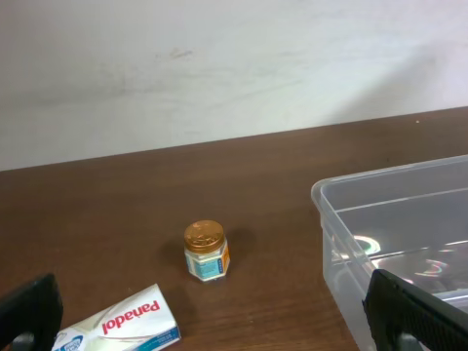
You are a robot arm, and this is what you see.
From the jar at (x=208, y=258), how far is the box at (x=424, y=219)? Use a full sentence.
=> The straight-line distance between the jar at (x=208, y=258) and the box at (x=424, y=219) is 20.8 centimetres.
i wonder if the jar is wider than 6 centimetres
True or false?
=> False
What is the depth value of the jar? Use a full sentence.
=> The estimated depth of the jar from the camera is 30.7 centimetres.
